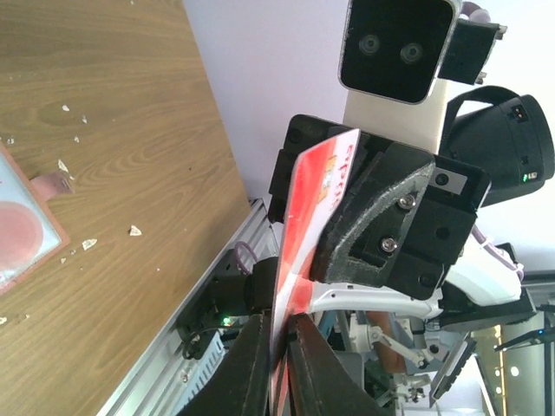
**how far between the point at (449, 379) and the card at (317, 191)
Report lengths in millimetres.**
about 775 millimetres

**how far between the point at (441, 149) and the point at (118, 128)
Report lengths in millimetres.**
about 355 millimetres

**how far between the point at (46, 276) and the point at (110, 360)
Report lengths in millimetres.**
about 112 millimetres

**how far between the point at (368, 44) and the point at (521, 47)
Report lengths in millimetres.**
about 557 millimetres

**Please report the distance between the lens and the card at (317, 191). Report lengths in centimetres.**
about 8.0 centimetres

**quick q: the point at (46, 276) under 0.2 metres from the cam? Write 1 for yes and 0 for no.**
0

